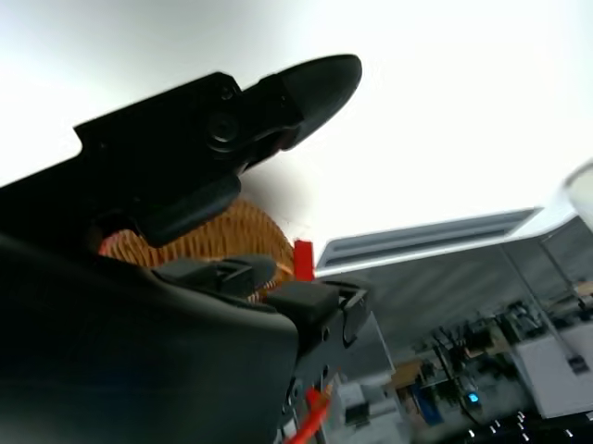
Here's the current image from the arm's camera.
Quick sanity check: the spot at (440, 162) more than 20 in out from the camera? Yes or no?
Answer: no
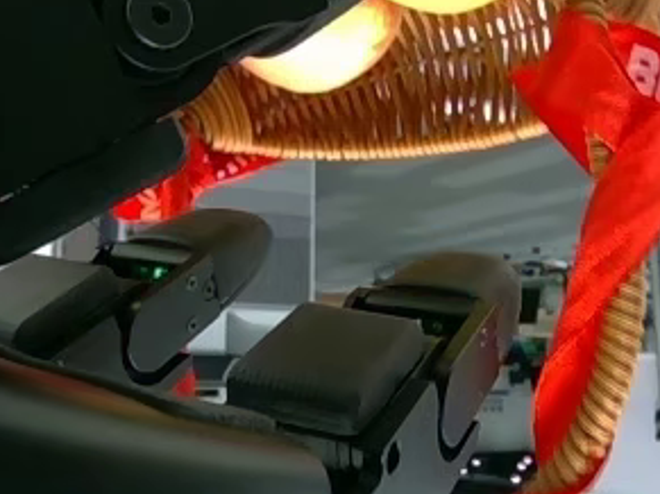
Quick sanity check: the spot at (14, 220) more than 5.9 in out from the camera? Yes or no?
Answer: no
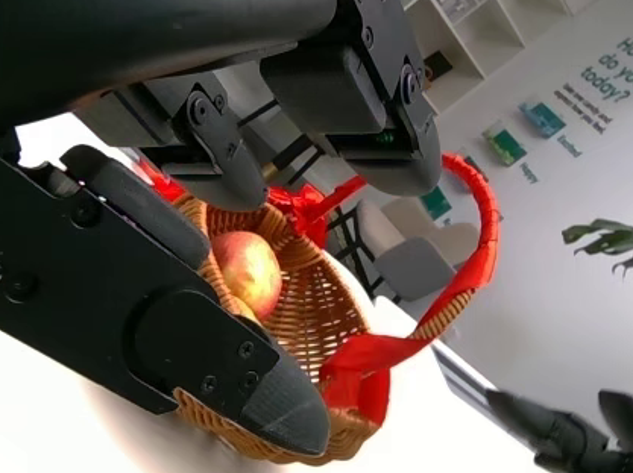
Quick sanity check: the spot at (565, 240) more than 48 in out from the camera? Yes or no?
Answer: yes
